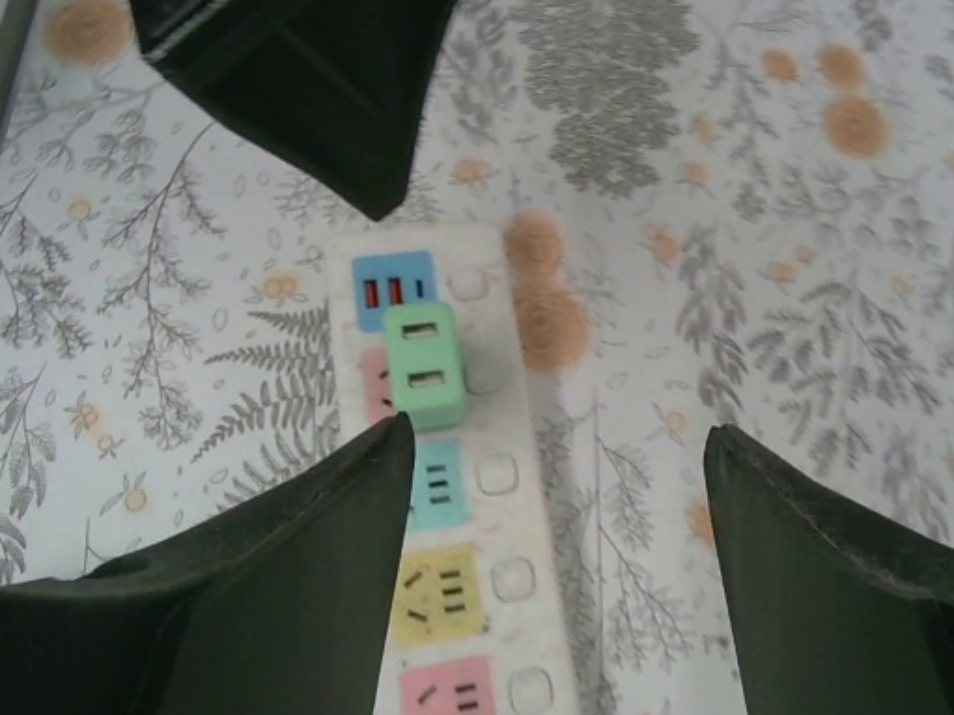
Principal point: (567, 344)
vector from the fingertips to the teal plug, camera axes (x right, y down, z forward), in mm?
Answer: (-49, -13, 112)
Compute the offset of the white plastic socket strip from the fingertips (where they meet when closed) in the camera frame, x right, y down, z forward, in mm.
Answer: (-32, 116, 125)
